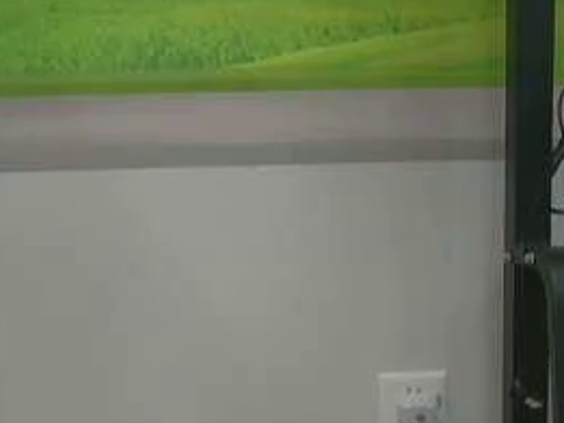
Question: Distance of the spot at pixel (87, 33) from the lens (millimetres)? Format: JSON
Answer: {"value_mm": 1003}

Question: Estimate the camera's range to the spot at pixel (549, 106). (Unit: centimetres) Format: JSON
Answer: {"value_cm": 92.3}

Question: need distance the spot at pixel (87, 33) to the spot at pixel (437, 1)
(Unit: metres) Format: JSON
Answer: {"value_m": 0.405}

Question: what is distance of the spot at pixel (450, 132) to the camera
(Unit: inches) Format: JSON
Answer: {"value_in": 40.9}

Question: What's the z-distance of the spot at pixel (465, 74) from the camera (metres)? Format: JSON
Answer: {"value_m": 1.041}

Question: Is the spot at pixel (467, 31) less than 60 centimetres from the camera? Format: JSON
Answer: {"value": false}

